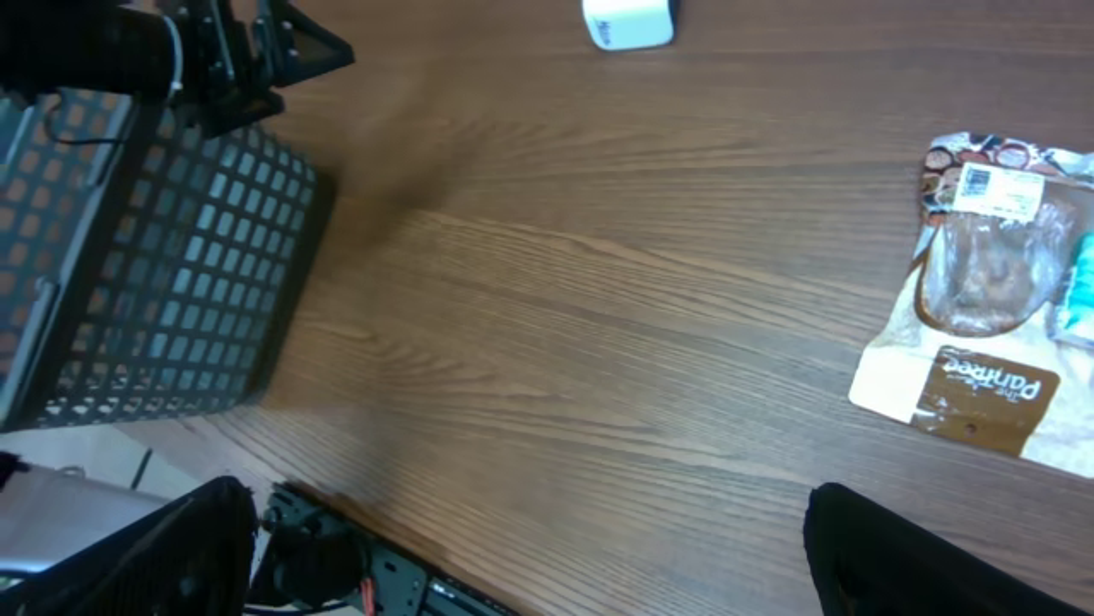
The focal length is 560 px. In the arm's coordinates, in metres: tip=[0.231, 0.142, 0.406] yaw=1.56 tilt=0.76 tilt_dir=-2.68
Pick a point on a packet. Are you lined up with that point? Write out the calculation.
Packet: pixel (975, 373)
Where the gripper would land if lowered straight down: (745, 453)
Offset right in the picture ~ 0.160 m
Offset up in the picture ~ 0.056 m
Picture right, in the arm's axes = (cos(yaw), sin(yaw)) = (cos(1.56), sin(1.56)) = (0.011, 1.000)
Picture up, in the arm's axes = (-sin(yaw), cos(yaw)) = (-1.000, 0.011)
Move = offset right * picture right + offset up * picture up = 0.160 * (0.011, 1.000) + 0.056 * (-1.000, 0.011) = (-0.054, 0.161) m
Target = tip + move = (0.231, 0.142) + (-0.054, 0.161) = (0.177, 0.303) m
Length of the move = sqrt((-0.054)**2 + 0.161**2) = 0.170 m
Lined up (within 0.02 m)? 0.170 >= 0.02, so no
